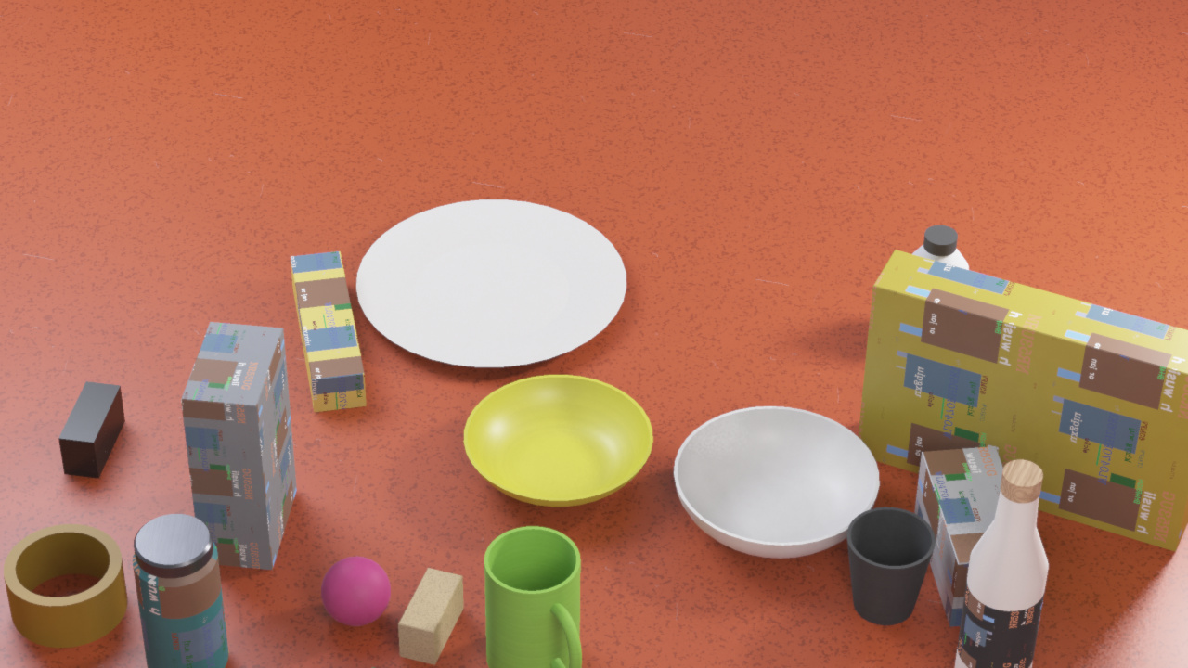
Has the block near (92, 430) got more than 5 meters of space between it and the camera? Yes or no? no
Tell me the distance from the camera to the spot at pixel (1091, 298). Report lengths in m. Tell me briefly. 2.51 meters or so.
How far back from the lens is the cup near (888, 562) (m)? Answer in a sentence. I'd say 2.20 meters.
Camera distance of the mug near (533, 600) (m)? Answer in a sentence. It's roughly 2.05 meters from the lens.
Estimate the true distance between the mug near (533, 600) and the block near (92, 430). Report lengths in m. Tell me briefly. approx 0.47 meters
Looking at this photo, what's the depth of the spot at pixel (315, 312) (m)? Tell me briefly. Maybe 2.42 meters.
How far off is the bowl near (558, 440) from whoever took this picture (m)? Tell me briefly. Somewhere near 2.34 meters.
